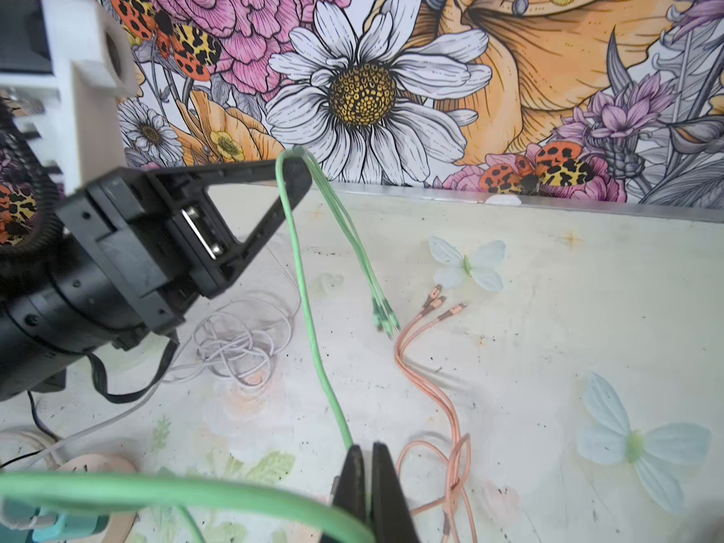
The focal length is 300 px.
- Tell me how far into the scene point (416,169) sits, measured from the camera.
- 51.1 cm
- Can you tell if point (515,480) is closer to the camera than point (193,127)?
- Yep
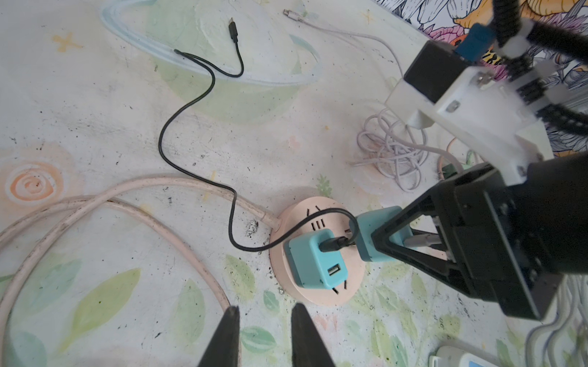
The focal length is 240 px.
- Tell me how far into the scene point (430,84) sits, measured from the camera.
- 16.8 cm
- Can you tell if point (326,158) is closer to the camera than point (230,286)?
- Nope
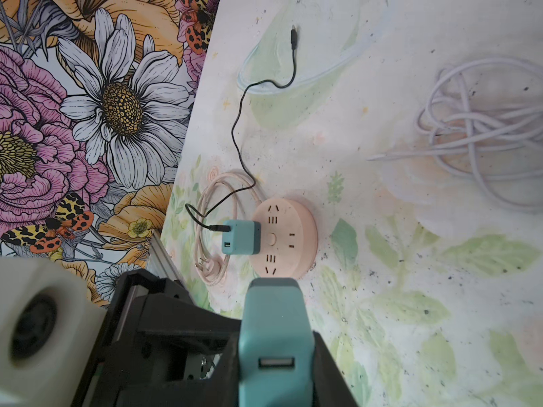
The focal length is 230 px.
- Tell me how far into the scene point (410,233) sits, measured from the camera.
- 20.5 cm
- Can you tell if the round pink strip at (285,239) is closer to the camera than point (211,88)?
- Yep
